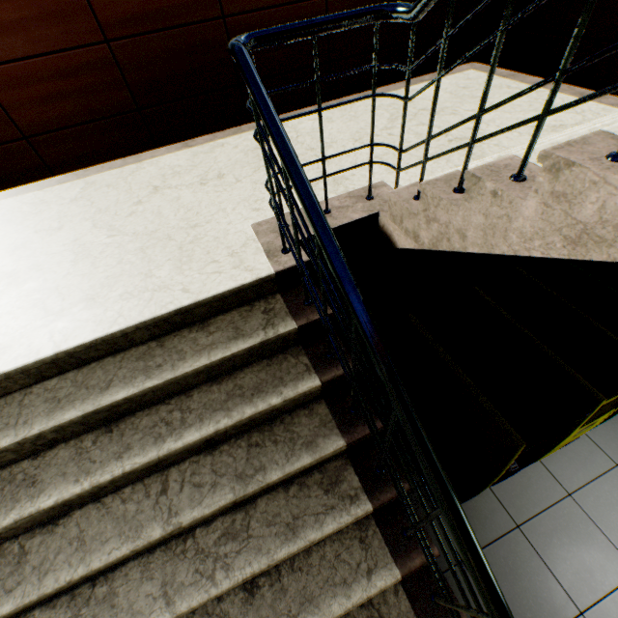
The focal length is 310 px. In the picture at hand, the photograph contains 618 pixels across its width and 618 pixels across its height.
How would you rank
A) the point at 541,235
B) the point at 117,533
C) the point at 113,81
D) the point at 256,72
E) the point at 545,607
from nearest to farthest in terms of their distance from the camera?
1. the point at 541,235
2. the point at 256,72
3. the point at 117,533
4. the point at 545,607
5. the point at 113,81

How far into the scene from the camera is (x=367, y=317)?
996 mm

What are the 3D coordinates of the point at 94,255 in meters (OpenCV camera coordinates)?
(-1.46, -0.36, 2.10)

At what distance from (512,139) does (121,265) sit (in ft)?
10.2

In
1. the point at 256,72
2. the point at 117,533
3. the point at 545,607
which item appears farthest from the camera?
the point at 545,607

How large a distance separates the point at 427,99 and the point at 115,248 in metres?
3.34

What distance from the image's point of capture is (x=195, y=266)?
191 centimetres

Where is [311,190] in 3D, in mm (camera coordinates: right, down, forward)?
(8, -413, 1079)

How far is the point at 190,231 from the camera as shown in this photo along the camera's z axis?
216cm

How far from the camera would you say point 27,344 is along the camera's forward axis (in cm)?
164

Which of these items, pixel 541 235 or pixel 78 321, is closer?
pixel 541 235

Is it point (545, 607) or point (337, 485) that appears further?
point (545, 607)

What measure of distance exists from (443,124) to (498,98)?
2.67 ft

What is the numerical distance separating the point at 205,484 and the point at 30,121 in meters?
3.36

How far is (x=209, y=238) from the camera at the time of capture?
2.07 meters

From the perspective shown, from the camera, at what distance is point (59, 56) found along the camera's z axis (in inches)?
98.9

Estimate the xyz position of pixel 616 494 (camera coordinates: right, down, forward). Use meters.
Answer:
(2.34, 1.41, 2.35)

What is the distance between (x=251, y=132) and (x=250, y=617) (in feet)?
12.3

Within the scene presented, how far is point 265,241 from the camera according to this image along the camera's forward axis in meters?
1.98

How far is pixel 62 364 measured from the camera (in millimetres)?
1662

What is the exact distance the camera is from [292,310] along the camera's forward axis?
1817 millimetres

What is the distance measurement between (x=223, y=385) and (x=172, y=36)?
3045 mm
